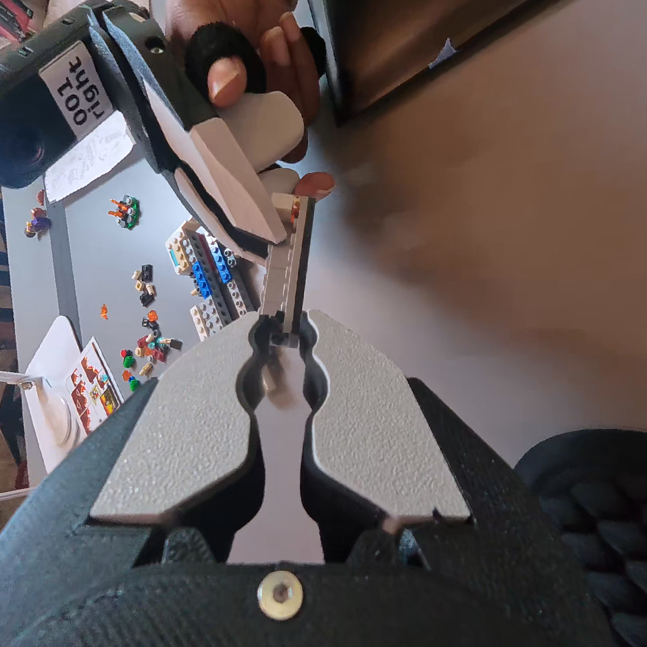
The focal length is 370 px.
The spot at pixel (464, 429) is how far from the camera? Report lengths in cm. Round it.
Answer: about 8 centimetres
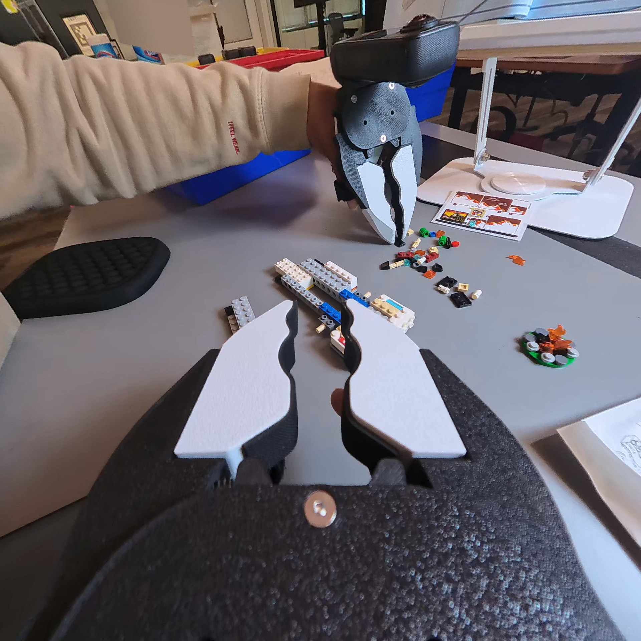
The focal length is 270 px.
The spot at pixel (340, 391) is how far from the camera? Report lengths in cm. Round it.
Answer: about 20 centimetres
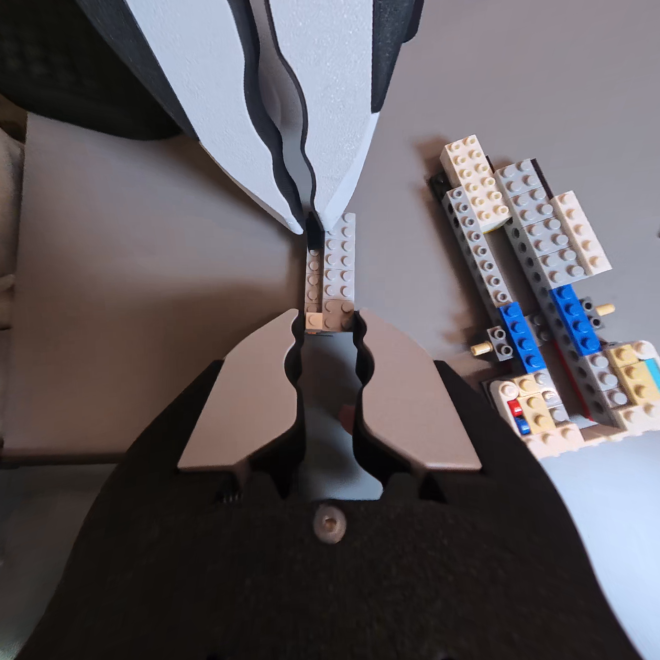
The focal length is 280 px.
The spot at pixel (274, 133) is how far from the camera? Report lengths in cm. Round it.
Answer: about 10 centimetres
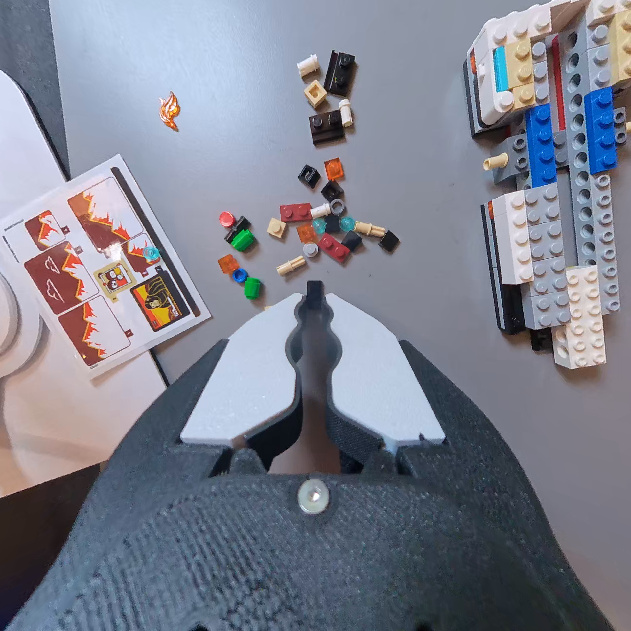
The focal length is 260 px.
The spot at pixel (272, 86) is how far from the camera? Report lengths in cm. Round it.
Answer: about 13 centimetres
